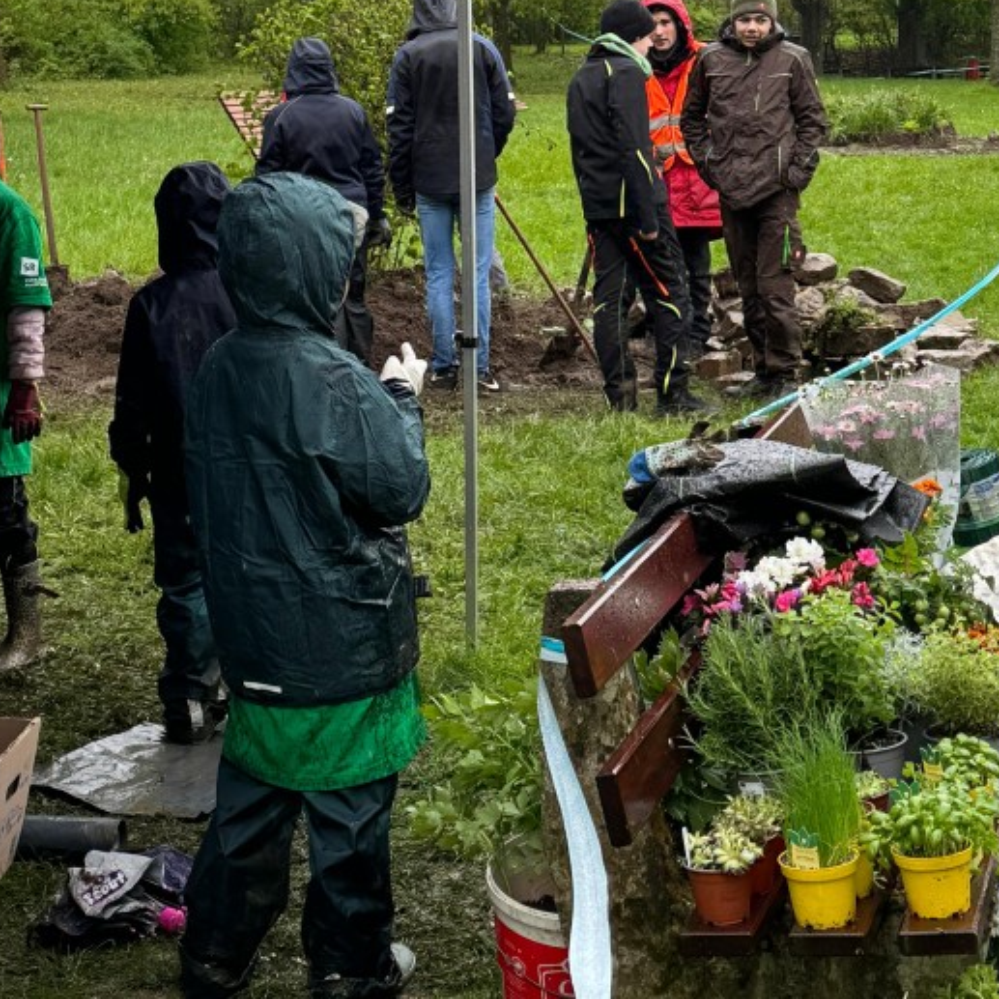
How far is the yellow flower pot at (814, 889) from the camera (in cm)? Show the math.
Edges: (780, 867), (856, 867)
Physical size ≈ 14.6 cm
Size in pixels = 856 − 780 = 76 px
Focal length ≈ 1990 px
Distance = focal length × physical size / size in pixels = 1990 × 14.6 / 76 = 382.3 cm
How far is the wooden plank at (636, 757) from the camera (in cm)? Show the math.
Edges: (685, 712), (604, 827)
Physical size ≈ 27.3 cm
Size in pixels = √((685 − 604)² + (827 − 712)²) = 141 px
Distance = focal length × physical size / size in pixels = 1990 × 27.3 / 141 = 385.3 cm
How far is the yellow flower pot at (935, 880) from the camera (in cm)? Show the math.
Edges: (894, 863), (977, 863)
Physical size ≈ 15.8 cm
Size in pixels = 977 − 894 = 83 px
Distance = focal length × physical size / size in pixels = 1990 × 15.8 / 83 = 378.8 cm
